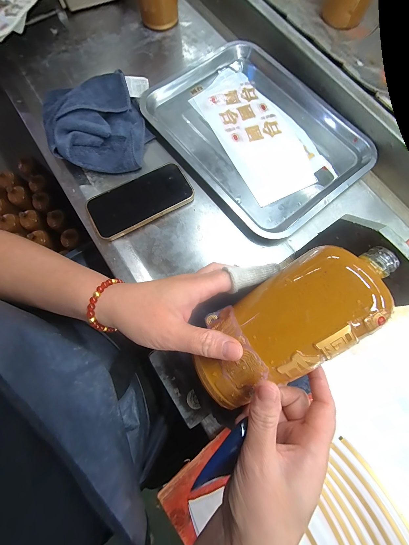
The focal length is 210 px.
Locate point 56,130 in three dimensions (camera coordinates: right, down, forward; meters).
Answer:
(-0.223, -0.214, 0.314)

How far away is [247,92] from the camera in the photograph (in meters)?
0.392

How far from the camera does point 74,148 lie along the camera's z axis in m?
0.326

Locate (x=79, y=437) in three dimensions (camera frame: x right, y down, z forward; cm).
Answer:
(-9.8, 12.9, 16.2)

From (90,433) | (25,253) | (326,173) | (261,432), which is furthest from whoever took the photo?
(326,173)

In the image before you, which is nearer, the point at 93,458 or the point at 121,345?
the point at 93,458

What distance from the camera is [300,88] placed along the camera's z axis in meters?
0.376

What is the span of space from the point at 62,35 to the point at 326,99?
0.548m

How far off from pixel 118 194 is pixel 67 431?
0.295 meters

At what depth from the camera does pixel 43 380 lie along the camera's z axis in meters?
0.163

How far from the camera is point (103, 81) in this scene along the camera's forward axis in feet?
1.123

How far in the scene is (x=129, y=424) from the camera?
10.00 inches

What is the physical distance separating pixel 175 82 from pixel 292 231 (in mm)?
352

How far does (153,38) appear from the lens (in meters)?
0.431

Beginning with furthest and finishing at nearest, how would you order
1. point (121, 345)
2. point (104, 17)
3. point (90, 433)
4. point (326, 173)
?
point (104, 17) > point (326, 173) > point (121, 345) > point (90, 433)

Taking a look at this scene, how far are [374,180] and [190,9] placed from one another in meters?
0.551

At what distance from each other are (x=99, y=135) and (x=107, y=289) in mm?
283

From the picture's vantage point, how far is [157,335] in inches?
6.52

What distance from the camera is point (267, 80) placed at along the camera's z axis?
0.392m

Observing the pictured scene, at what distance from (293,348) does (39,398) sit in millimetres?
193

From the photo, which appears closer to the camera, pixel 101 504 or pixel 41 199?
pixel 101 504

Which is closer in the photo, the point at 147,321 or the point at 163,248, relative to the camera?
the point at 147,321

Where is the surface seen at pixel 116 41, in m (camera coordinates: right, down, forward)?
(-0.186, -0.486, 0.437)
